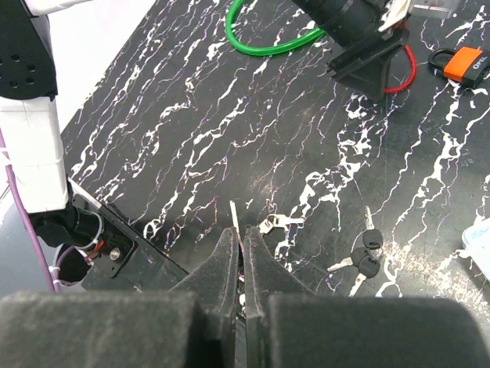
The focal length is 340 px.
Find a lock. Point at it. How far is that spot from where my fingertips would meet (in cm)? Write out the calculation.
Where the fingertips would meet: pixel (241, 235), depth ≈ 14.9 cm
Lock: pixel (463, 64), depth ≈ 41.9 cm
Ahead = object depth − fingertip depth = 41.9 − 14.9 = 27.0 cm
Right of the fingertips ≈ 27.3 cm
Down from the fingertips ≈ -17.7 cm
Total distance = √(ahead² + right² + down²) = √(27.0² + 27.3² + (-17.7)²) = 42.3 cm
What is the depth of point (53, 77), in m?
0.303
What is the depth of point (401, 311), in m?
0.033
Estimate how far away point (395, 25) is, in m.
0.352
